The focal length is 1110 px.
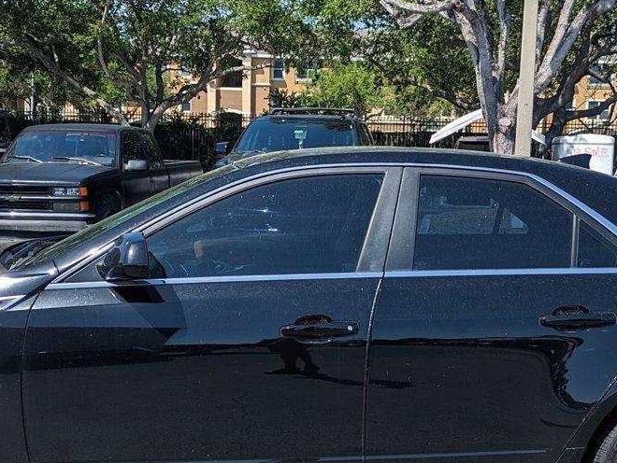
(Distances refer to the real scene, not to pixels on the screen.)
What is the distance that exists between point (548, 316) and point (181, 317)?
1.38 m

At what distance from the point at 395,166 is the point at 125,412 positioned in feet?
4.70

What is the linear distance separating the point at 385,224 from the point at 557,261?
0.68 metres

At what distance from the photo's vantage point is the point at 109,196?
13856 millimetres

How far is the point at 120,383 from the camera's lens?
4.12m

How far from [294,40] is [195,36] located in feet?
11.8

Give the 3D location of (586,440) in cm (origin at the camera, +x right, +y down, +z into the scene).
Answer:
(106, 79, 417)

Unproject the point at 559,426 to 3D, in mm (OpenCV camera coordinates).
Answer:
(948, 737, 4146)

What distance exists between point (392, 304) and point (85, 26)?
3360 centimetres

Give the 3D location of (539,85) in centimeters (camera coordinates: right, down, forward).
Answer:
(498, -312, 2435)

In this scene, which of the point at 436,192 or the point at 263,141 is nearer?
the point at 436,192

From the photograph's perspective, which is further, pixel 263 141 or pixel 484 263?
pixel 263 141

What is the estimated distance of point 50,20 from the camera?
1429 inches

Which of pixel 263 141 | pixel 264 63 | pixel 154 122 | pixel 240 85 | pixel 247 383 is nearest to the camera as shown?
pixel 247 383

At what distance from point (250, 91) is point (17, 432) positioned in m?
66.7

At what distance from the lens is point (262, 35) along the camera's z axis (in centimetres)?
3587

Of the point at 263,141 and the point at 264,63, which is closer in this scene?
the point at 263,141

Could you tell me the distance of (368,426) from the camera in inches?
162

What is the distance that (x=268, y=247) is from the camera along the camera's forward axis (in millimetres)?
4334

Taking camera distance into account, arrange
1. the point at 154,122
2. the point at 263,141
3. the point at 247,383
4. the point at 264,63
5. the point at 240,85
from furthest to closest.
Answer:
1. the point at 240,85
2. the point at 264,63
3. the point at 154,122
4. the point at 263,141
5. the point at 247,383

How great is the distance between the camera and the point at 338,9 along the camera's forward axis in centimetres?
3260

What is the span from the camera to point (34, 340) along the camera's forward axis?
13.6 ft

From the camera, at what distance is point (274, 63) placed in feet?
164
